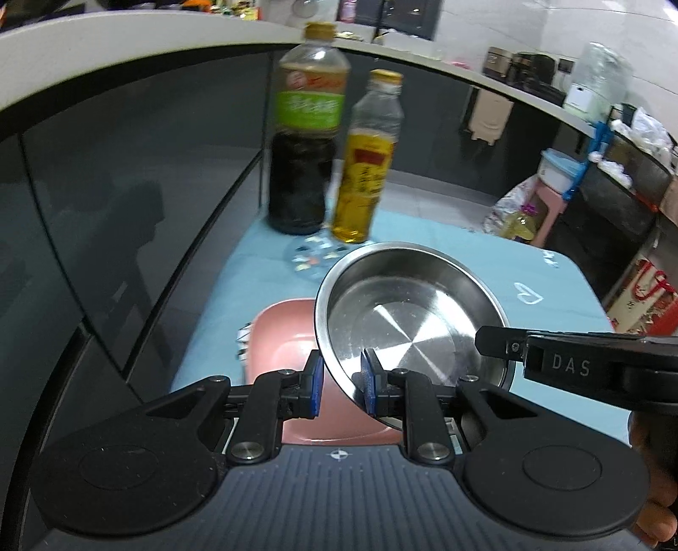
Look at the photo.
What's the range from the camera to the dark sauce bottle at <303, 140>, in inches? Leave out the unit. 12.8
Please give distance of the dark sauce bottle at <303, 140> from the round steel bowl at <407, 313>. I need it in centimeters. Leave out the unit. 23.1
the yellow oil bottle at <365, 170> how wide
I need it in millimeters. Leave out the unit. 54
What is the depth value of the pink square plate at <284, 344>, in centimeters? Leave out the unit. 27.1
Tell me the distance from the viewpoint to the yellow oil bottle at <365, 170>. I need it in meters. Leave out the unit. 0.343
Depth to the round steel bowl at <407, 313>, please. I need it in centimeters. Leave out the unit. 20.1
